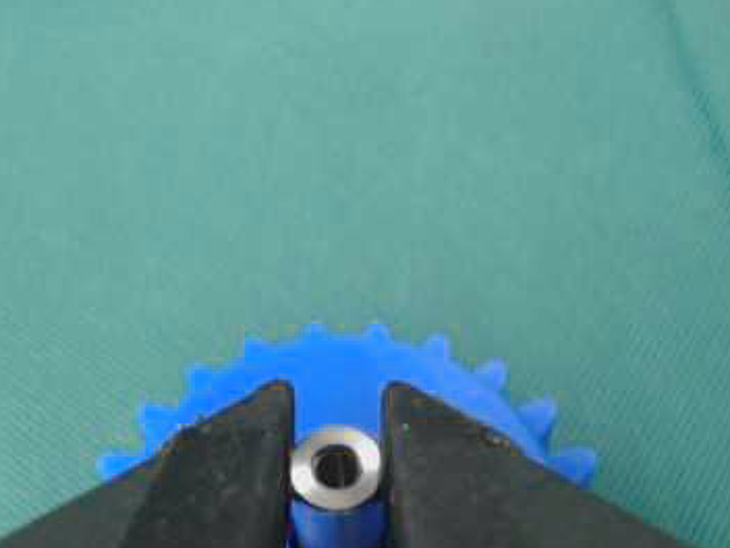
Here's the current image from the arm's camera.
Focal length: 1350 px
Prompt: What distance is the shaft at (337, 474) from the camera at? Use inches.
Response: 5.9

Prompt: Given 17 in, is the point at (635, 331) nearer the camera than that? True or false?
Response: true

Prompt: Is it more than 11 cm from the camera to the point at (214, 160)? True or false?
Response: true

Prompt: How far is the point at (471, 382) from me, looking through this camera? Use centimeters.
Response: 18.5

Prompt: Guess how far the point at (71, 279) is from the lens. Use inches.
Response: 9.7

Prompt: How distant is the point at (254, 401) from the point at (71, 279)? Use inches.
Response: 4.5

